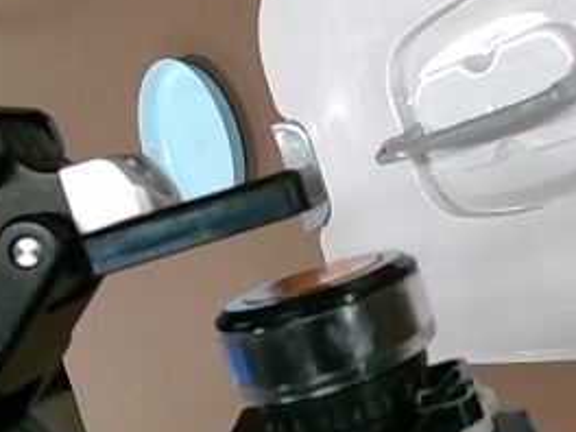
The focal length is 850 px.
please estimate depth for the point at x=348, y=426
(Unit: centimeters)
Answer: about 13.7 cm
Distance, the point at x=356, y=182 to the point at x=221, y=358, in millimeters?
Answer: about 565 mm
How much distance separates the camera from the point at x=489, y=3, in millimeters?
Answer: about 347 mm
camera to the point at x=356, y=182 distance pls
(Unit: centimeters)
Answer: about 45.2 cm
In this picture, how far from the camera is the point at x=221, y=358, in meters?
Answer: about 0.979 m
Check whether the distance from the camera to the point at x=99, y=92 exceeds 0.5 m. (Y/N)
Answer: Y
